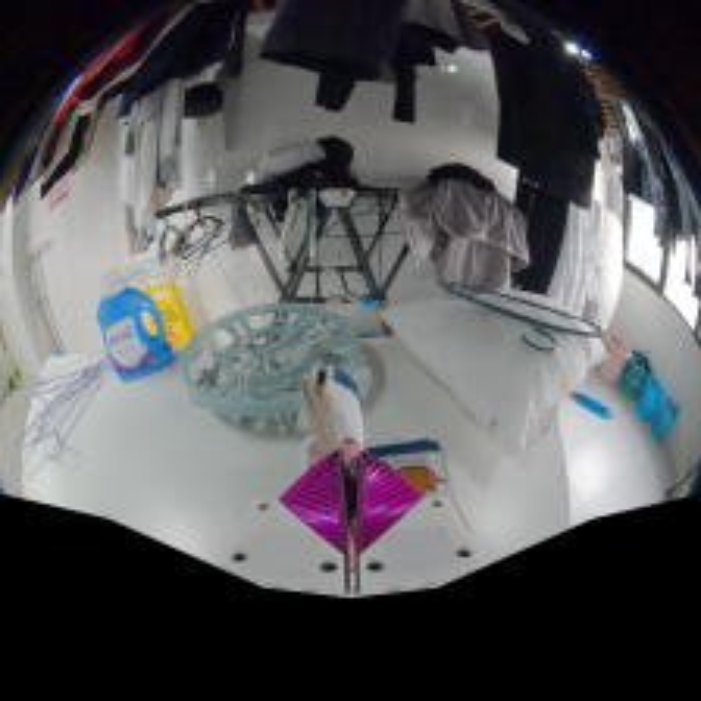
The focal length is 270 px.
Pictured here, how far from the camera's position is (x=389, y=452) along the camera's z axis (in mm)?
335

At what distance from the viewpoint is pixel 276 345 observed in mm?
492

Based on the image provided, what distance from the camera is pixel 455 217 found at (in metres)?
0.863

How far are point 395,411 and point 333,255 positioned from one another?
126.2cm

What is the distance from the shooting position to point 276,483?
11.91 inches

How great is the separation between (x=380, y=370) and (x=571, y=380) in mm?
350

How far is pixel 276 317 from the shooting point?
1.838ft

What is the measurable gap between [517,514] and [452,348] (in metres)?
0.265

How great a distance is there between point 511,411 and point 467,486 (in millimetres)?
113

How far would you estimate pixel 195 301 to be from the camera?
5.093 ft

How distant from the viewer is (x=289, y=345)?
1.642 feet

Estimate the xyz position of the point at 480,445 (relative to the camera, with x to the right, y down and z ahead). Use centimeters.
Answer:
(19.3, 14.4, 35.9)

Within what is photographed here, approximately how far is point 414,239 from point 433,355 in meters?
0.616

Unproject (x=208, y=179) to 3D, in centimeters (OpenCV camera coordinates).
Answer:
(-77.4, -91.9, 111.6)

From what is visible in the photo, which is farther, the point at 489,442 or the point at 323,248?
the point at 323,248

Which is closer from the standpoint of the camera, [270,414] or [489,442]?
[270,414]

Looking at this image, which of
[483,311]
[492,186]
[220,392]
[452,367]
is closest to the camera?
[220,392]

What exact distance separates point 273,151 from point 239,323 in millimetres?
891

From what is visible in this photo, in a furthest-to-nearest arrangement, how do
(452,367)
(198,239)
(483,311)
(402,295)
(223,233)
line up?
(402,295)
(223,233)
(198,239)
(483,311)
(452,367)

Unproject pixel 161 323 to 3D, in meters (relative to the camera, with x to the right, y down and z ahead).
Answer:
(-0.394, -0.053, 0.467)

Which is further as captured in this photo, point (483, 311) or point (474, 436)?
point (483, 311)

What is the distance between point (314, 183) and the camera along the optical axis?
2.857 ft

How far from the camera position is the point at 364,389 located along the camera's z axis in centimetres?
46.6
